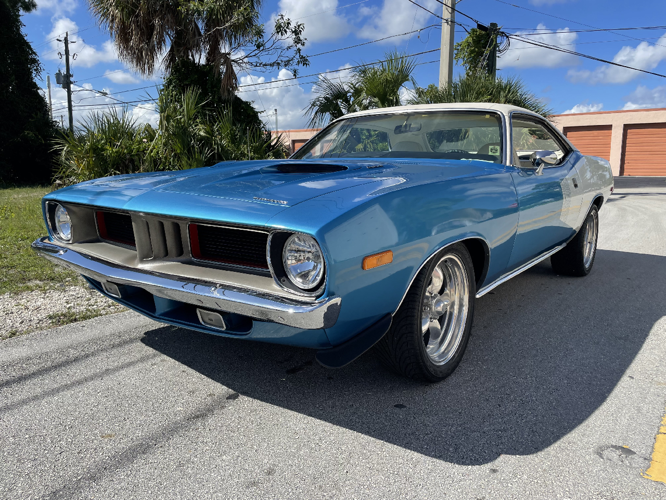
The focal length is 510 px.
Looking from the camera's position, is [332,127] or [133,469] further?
[332,127]

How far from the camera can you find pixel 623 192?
15.6m

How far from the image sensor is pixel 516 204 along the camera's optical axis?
308 centimetres

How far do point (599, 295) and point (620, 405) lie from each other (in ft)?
6.68

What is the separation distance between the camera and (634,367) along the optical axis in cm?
285

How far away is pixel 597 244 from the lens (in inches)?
261

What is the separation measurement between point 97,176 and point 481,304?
6.74 m

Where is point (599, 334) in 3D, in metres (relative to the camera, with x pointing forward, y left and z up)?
(3.34, -1.74, -0.55)

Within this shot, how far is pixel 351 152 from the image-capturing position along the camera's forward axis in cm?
369

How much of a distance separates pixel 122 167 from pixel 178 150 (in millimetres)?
1244

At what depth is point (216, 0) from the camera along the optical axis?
9.73 metres

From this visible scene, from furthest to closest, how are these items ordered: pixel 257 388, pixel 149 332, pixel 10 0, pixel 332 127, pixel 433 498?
pixel 10 0
pixel 332 127
pixel 149 332
pixel 257 388
pixel 433 498

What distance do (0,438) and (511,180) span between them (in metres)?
2.90

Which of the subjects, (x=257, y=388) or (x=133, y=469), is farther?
(x=257, y=388)

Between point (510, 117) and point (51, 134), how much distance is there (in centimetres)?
1964

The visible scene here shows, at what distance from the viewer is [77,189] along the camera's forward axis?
113 inches

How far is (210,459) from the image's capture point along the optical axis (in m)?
1.99

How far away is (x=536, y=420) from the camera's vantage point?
89.9 inches

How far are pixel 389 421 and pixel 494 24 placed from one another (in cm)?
1661

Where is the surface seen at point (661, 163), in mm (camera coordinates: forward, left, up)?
(25500, -16317, 4283)

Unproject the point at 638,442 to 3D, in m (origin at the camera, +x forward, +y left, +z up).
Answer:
(2.12, -1.26, -0.80)

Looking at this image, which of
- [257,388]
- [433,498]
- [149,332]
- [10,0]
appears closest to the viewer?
[433,498]

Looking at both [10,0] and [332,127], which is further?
[10,0]
